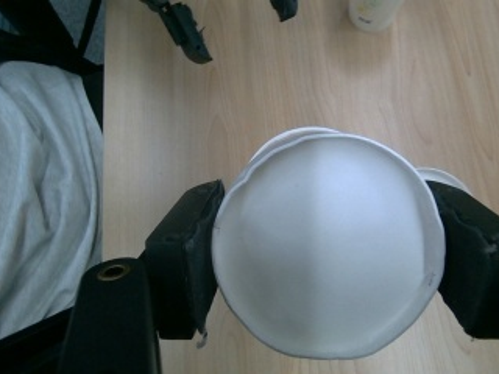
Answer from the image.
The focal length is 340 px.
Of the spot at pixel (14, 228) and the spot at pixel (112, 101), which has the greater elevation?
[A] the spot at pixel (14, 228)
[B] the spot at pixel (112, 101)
[A]
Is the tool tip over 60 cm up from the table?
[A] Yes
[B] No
[B]
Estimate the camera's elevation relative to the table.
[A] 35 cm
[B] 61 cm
[A]
